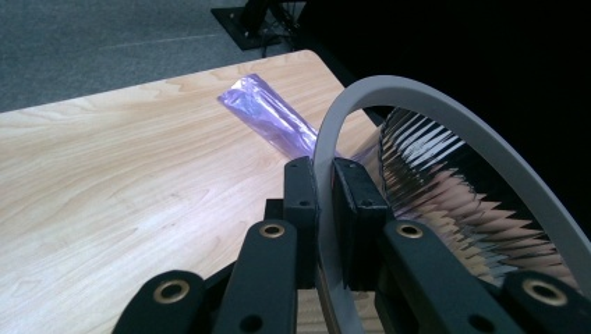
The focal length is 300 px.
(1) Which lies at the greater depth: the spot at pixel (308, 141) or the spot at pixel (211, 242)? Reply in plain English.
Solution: The spot at pixel (308, 141) is the farther one.
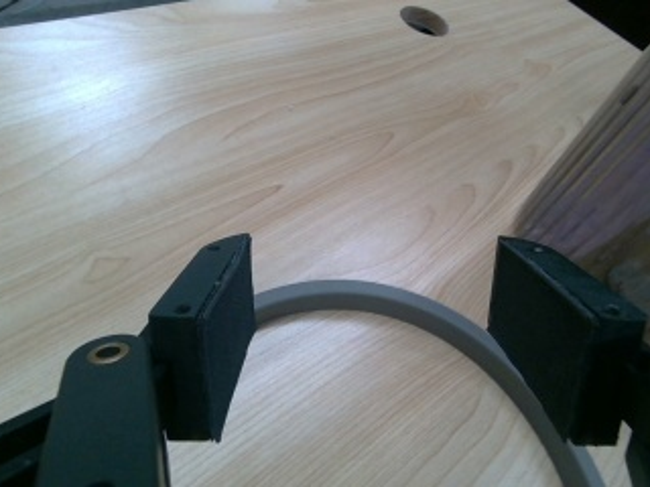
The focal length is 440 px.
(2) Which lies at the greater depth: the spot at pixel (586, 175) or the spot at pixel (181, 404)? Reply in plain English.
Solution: The spot at pixel (586, 175) is the farther one.
